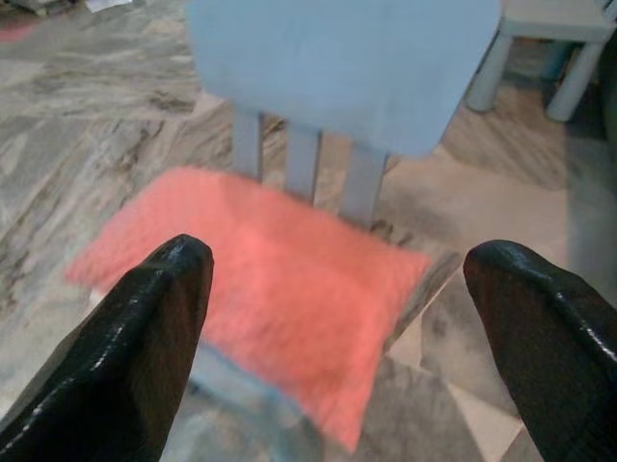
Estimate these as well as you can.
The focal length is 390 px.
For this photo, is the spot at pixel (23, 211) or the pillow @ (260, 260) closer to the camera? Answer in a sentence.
Checking the spot at pixel (23, 211) against the pillow @ (260, 260), the one with less depth is the pillow @ (260, 260).
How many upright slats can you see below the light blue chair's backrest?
Three slats.
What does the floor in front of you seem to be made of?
It seems to be made of marble or stone-look tiles.
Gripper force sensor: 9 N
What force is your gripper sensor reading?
My gripper force sensor is reading 9 N.
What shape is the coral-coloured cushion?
It is roughly rectangular.
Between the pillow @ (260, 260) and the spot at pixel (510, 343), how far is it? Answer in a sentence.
The distance separating the spot at pixel (510, 343) and the pillow @ (260, 260) is roughly 37.4cm.
